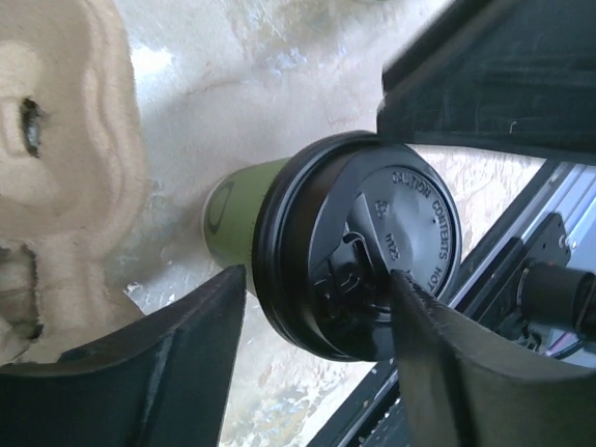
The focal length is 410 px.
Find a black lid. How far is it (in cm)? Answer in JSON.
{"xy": [358, 210], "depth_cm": 13.7}
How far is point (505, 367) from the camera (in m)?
0.064
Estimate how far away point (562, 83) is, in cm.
10.9
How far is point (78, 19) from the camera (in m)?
0.123
